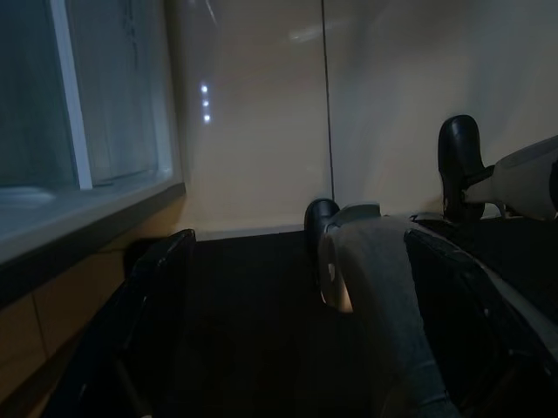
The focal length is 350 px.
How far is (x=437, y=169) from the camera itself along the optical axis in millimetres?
636

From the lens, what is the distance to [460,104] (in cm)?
60.0

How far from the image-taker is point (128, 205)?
0.36 metres

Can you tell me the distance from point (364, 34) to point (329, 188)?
0.888 feet

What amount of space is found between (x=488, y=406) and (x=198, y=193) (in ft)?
1.98

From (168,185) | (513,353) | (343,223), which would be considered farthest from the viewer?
(168,185)

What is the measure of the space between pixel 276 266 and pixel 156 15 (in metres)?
0.47

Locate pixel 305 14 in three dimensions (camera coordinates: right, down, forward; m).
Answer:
(0.043, -0.326, 0.578)

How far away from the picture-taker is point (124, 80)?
0.43 m

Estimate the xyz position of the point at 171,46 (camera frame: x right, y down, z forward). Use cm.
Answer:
(-17.6, -26.5, 56.3)

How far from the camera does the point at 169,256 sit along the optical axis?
0.09 meters

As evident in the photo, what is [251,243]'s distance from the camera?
2.187 ft

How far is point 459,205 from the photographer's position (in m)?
0.61

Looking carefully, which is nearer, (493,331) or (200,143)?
(493,331)

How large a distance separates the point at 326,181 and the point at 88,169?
41.3 centimetres

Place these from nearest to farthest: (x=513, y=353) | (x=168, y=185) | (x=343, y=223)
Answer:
(x=513, y=353), (x=343, y=223), (x=168, y=185)

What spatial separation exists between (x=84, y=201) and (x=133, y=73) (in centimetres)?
22.9

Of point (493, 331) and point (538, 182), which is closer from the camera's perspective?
point (493, 331)

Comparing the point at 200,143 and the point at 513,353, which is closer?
the point at 513,353

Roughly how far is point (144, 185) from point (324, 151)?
1.084ft

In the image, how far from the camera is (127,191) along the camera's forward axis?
37.2cm

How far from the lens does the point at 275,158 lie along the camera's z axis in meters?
0.63

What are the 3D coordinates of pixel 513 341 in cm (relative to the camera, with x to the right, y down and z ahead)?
(4.5, 2.5, 6.6)
